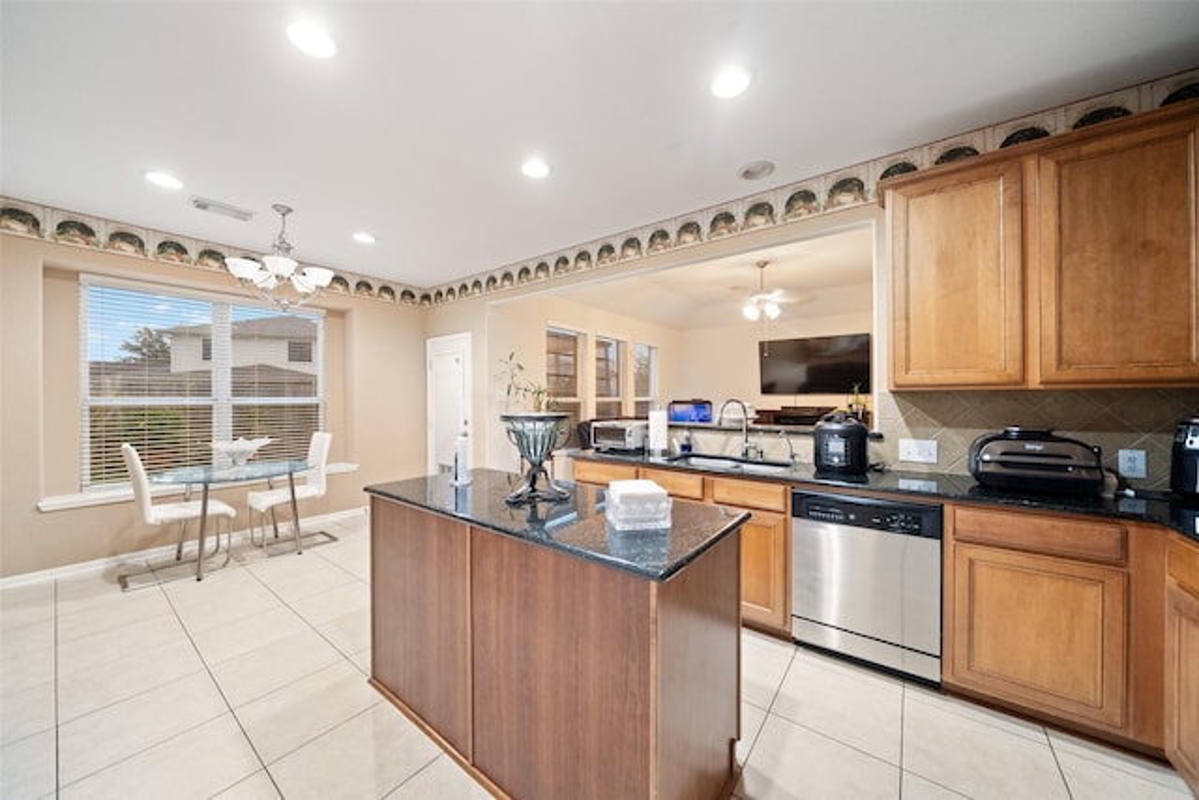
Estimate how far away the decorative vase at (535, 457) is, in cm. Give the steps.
Edge pixels: (534, 411), (534, 502)
True size ≈ 35.0 cm
Size in pixels = 502 − 411 = 91 px
Focal length ≈ 440 px
Depth = focal length × true size ÷ size in pixels = 440 × 35.0 ÷ 91 = 169.2 cm
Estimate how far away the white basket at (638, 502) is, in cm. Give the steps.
Edge pixels: (605, 505), (672, 505)
True size ≈ 21.5 cm
Size in pixels = 672 − 605 = 67 px
Depth = focal length × true size ÷ size in pixels = 440 × 21.5 ÷ 67 = 141.2 cm
